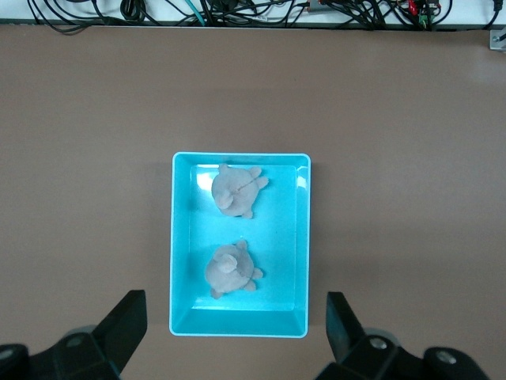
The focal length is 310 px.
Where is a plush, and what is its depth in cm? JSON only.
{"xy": [236, 186], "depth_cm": 59.4}
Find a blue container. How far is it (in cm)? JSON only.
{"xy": [271, 312], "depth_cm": 62.8}
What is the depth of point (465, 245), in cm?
63.3
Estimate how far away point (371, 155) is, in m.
0.638
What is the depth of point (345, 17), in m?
0.639
